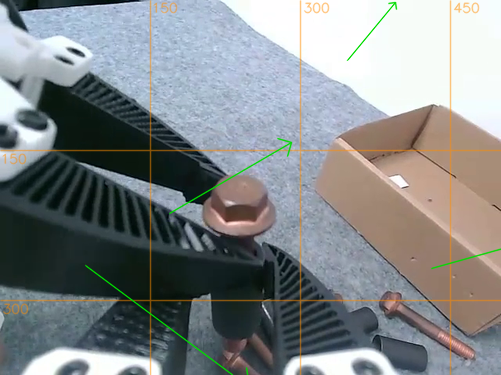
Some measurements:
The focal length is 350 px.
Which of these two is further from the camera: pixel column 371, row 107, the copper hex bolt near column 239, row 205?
pixel column 371, row 107
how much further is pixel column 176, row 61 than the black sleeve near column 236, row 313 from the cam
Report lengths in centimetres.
~38 centimetres
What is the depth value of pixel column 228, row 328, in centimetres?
~13 centimetres
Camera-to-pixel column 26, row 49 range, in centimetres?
~9 centimetres
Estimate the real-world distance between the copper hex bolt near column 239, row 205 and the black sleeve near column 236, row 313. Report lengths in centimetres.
~4 centimetres
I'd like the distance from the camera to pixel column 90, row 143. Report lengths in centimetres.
~12 centimetres
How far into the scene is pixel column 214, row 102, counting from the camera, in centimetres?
~45 centimetres
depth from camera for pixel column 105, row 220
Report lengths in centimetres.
~8 centimetres
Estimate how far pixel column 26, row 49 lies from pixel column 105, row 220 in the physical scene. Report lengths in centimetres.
~5 centimetres
